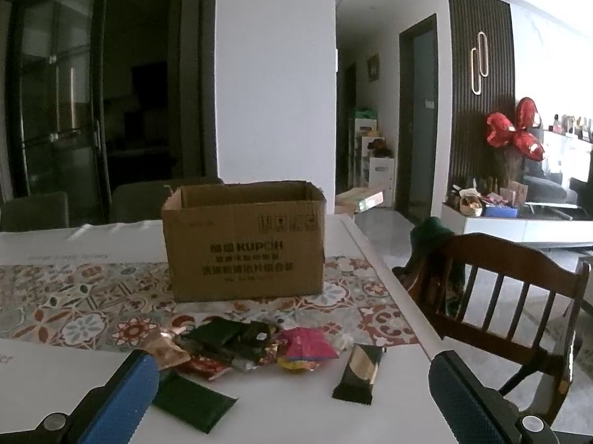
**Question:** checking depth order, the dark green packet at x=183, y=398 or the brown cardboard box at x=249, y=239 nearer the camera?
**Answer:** the dark green packet

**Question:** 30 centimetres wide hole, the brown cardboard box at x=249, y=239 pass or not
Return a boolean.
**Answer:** true

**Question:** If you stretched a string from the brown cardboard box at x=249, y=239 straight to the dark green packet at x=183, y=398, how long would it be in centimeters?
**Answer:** 23.6 centimetres

